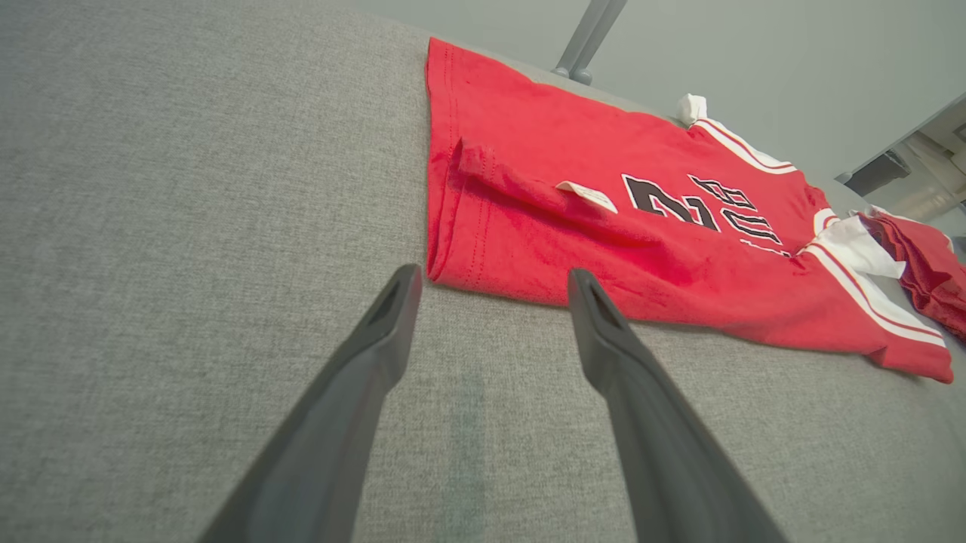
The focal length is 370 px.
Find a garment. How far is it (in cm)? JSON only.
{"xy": [685, 216], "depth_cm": 25.9}
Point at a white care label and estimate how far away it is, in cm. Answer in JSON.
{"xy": [595, 197], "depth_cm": 18.9}
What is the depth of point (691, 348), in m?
0.198
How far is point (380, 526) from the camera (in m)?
0.118
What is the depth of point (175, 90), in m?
0.175
